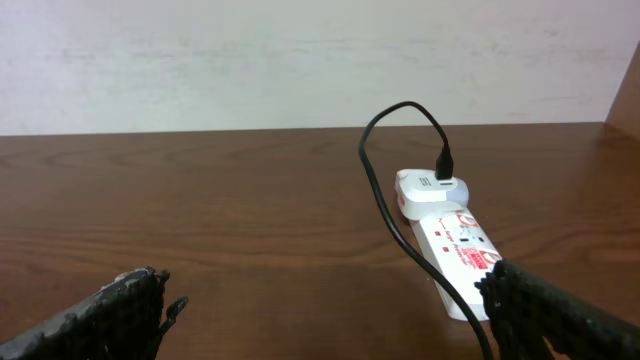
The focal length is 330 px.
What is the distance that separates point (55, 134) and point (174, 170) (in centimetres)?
30.7

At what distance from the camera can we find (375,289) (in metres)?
0.29

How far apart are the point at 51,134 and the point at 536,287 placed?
765 mm

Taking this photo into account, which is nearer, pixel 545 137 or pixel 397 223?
pixel 397 223

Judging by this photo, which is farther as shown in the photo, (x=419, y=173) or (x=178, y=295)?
(x=419, y=173)

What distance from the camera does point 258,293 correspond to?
292 millimetres

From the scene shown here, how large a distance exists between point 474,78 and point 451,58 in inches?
2.37

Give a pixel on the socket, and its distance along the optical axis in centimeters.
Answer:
(455, 250), 29.7 centimeters

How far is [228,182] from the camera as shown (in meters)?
0.45

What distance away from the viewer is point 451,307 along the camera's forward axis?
26.8 centimetres

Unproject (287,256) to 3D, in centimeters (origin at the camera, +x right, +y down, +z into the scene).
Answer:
(-3.0, 7.9, 33.0)

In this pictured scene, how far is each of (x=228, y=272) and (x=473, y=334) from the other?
22.0cm

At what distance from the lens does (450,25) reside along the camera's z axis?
516mm

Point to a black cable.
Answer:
(381, 199)

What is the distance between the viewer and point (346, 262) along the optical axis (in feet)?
1.06

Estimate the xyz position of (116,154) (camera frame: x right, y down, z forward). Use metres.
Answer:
(-0.329, -0.040, 0.528)

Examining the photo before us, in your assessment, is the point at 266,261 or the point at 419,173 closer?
the point at 266,261

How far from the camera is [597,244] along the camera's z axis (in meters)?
0.34

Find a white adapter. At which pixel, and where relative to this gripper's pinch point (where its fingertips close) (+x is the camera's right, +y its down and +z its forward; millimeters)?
(431, 188), offset (121, -24, 248)

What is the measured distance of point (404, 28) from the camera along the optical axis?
51.3 centimetres
